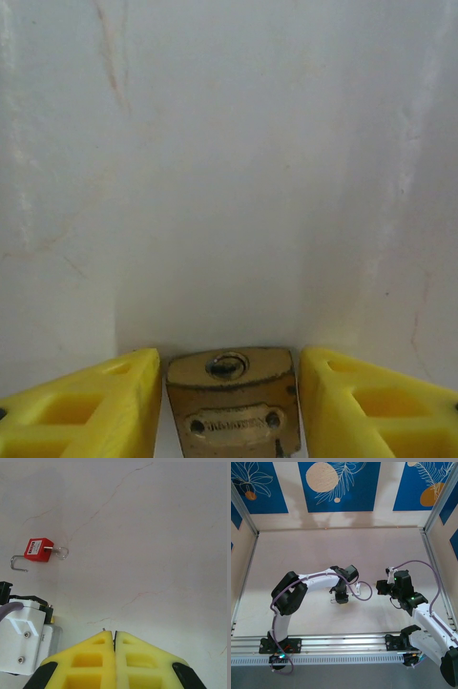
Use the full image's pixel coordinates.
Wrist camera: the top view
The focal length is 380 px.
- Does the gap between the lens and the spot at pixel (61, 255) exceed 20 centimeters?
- no
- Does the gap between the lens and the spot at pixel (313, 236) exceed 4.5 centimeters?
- yes
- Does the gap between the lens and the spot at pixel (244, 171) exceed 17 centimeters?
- no
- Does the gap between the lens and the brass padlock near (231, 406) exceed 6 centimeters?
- yes
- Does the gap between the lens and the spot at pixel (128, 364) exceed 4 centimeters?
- yes
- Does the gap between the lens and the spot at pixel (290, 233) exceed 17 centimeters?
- no
